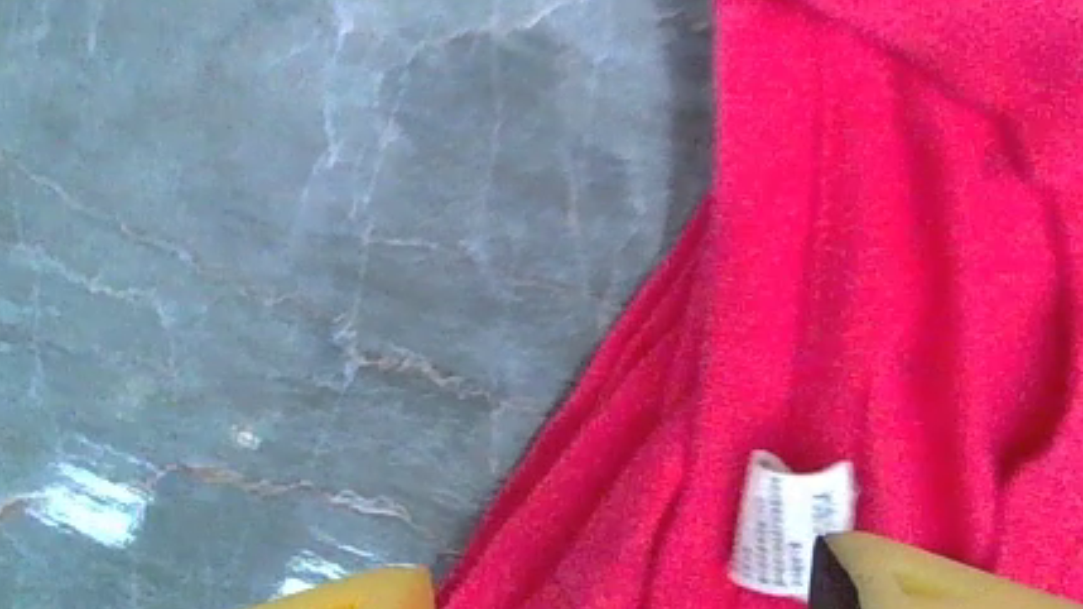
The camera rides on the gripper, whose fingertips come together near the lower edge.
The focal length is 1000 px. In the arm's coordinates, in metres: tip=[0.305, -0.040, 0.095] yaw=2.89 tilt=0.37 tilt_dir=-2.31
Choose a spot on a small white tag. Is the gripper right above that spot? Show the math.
Small white tag: at (786, 509)
Spot straight below the gripper: (539, 357)
Error right in the picture ≈ 0.036 m
Error up in the picture ≈ -0.020 m
Picture right, in the arm's axes = (cos(yaw), sin(yaw)) = (cos(2.89), sin(2.89)) = (-0.969, 0.249)
Picture up, in the arm's axes = (-sin(yaw), cos(yaw)) = (-0.249, -0.969)
Move = error right * picture right + error up * picture up = 0.036 * (-0.969, 0.249) + (-0.020) * (-0.249, -0.969) = (-0.030, 0.028) m
Target = tip + move = (0.305, -0.040) + (-0.030, 0.028) = (0.275, -0.012) m
Length of the move = sqrt((-0.030)^2 + 0.028^2) = 0.041 m
Lined up (within 0.02 m)? 0.041 >= 0.02, so no
